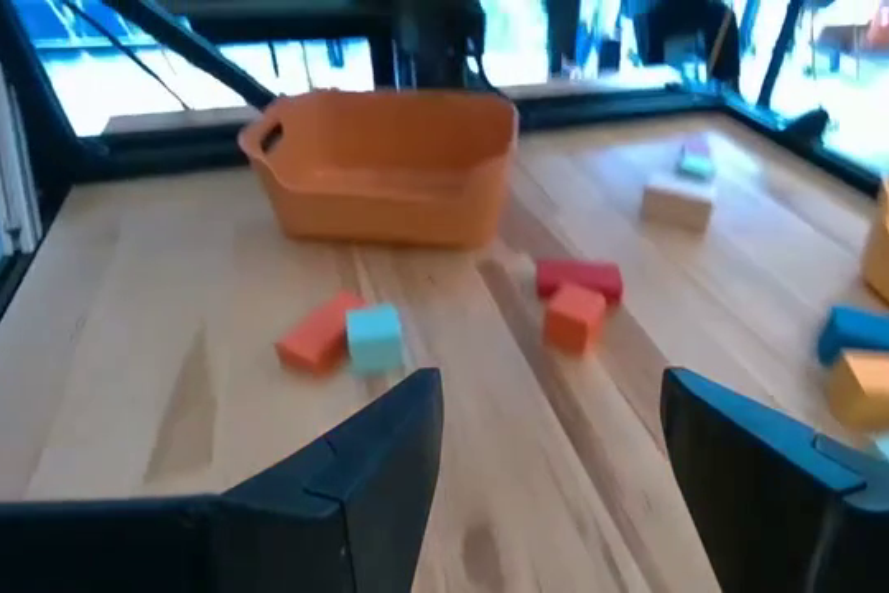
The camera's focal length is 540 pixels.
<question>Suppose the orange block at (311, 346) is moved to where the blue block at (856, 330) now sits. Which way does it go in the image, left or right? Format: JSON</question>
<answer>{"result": "right"}</answer>
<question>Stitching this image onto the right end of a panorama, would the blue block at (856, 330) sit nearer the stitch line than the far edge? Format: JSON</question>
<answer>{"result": "no"}</answer>
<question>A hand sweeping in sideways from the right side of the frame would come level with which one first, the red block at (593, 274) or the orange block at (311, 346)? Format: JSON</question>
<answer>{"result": "the red block"}</answer>
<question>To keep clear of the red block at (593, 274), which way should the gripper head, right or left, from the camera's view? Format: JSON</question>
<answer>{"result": "left"}</answer>
